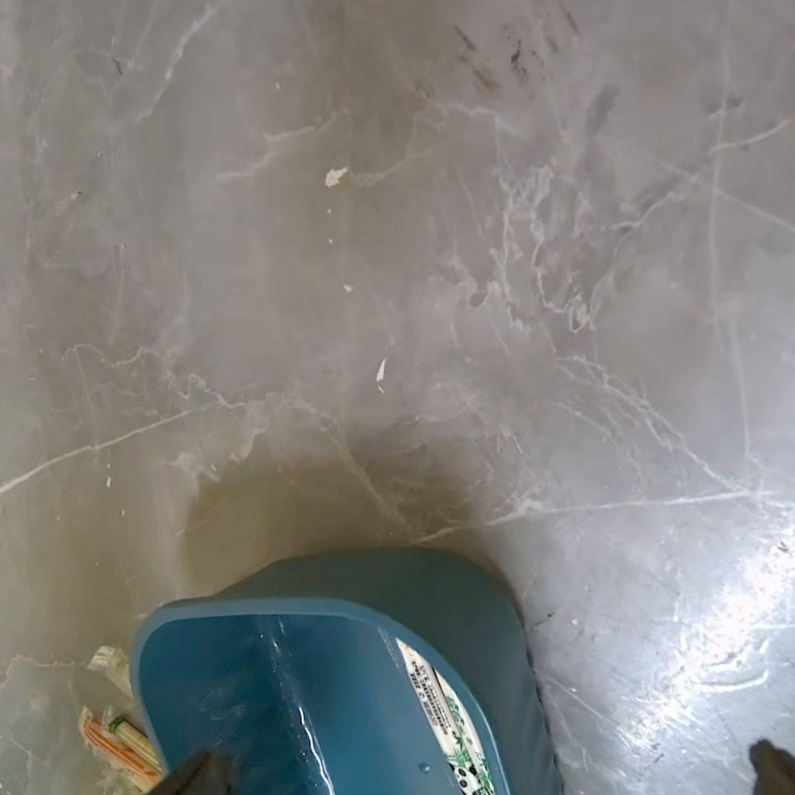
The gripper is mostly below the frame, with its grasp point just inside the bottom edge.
[INFO] the dark teal plastic tray near (270, 678) depth estimate (meters): 0.273
[INFO] the dark teal plastic tray near (270, 678) sideways distance from gripper (meters; use signs: + is right): -0.102
